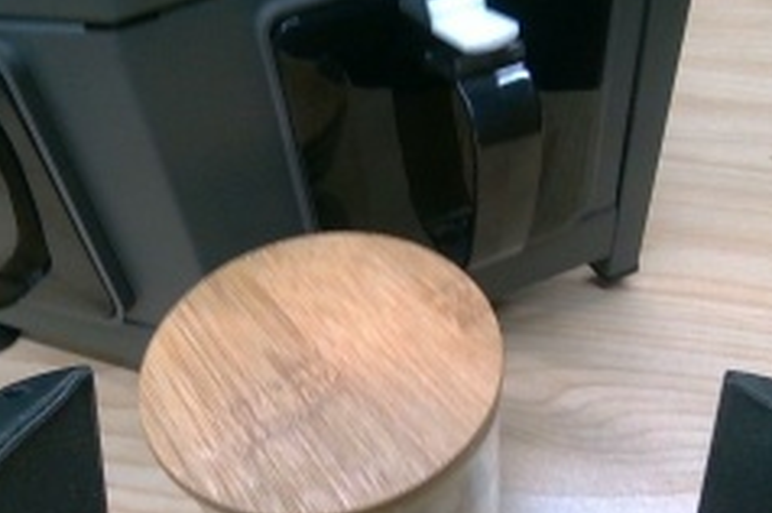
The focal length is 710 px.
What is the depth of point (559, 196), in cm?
19.9
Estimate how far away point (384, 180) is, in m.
0.17
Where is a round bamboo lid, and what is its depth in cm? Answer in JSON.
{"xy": [322, 368], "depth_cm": 12.7}
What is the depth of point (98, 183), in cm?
17.1
